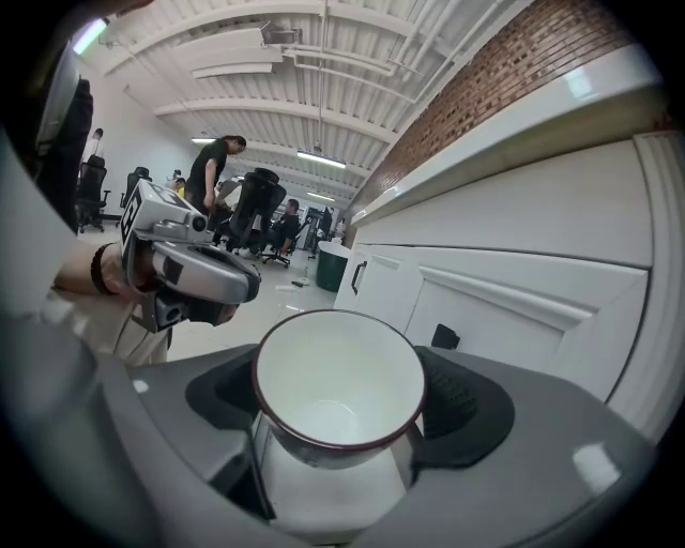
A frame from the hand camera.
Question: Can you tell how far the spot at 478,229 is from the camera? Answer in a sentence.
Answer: The spot at 478,229 has a depth from the camera of 15.4 cm.

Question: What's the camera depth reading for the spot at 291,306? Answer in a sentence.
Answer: Judging by eye, the spot at 291,306 is 157.9 cm from the camera.

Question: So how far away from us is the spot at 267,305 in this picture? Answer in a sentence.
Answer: The spot at 267,305 sits 144.4 cm from the camera.

